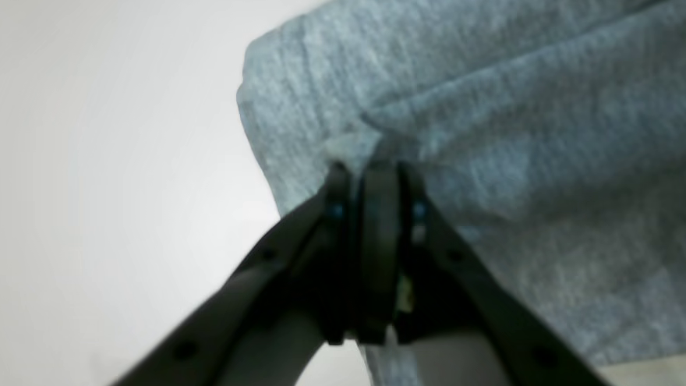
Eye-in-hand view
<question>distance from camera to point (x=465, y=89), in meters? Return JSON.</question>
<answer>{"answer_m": 0.141}</answer>
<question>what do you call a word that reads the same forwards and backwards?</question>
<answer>It's called a palindrome.</answer>
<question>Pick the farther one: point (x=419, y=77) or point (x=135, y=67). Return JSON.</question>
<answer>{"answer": "point (x=135, y=67)"}</answer>
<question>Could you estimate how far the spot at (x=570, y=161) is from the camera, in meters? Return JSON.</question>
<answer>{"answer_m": 0.137}</answer>
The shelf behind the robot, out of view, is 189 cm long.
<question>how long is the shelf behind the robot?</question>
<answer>189 cm</answer>
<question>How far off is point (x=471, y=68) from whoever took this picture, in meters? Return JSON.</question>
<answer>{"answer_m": 0.143}</answer>
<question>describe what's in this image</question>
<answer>A dark gripper is pressed against a folded bluish-grey cloth lying on a plain pale surface.</answer>
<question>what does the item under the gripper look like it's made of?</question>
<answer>It looks like a soft woven or knit fabric.</answer>
